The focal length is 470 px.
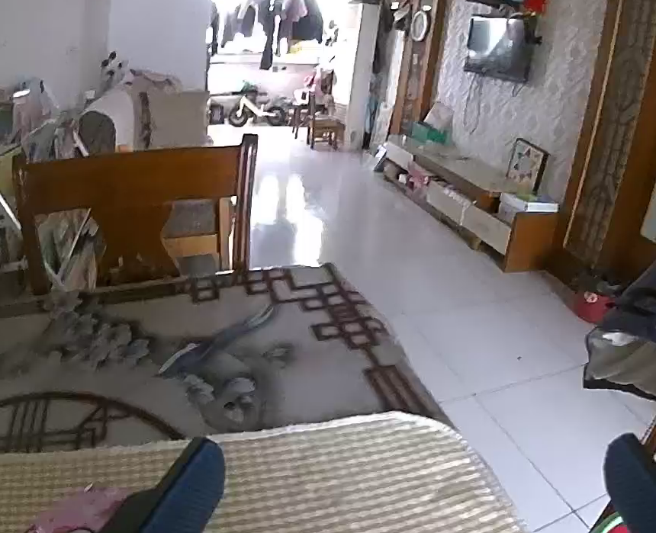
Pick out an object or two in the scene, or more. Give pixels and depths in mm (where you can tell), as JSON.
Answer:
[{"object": "pink wrapper", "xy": [65, 519]}, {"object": "grey patterned cloth", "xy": [115, 355], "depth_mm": 547}, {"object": "wooden bench", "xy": [130, 210], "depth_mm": 723}]

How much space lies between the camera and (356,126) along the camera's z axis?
508.9 cm

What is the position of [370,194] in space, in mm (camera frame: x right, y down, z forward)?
(329, -581, 3722)

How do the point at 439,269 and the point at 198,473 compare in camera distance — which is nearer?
the point at 198,473

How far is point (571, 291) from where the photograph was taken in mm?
2406

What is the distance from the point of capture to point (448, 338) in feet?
6.455

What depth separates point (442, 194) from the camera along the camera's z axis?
3.155 meters

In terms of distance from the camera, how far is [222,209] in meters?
2.070

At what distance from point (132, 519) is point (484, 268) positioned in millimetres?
2724

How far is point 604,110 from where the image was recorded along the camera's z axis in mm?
2122

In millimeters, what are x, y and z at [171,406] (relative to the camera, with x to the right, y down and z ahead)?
(-176, 147, 477)

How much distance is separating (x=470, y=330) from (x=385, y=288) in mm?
505

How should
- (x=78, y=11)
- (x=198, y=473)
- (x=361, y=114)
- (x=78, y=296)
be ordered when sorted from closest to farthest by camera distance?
(x=198, y=473) → (x=78, y=296) → (x=78, y=11) → (x=361, y=114)

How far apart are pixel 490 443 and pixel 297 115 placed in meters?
4.618

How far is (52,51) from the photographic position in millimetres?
1765

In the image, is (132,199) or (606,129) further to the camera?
(606,129)

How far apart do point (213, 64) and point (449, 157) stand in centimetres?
319.3

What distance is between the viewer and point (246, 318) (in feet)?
2.096
